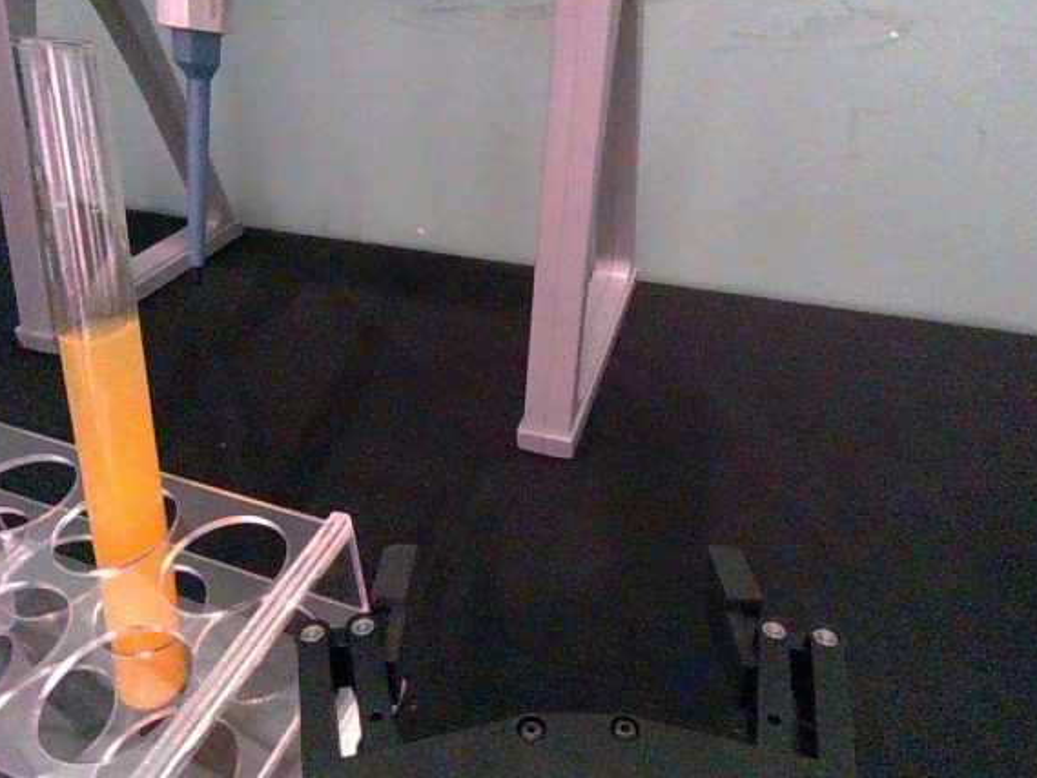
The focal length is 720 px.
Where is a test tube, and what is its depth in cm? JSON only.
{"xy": [62, 93], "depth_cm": 15.7}
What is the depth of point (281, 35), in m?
0.443
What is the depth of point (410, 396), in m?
0.353
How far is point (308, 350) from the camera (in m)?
0.385
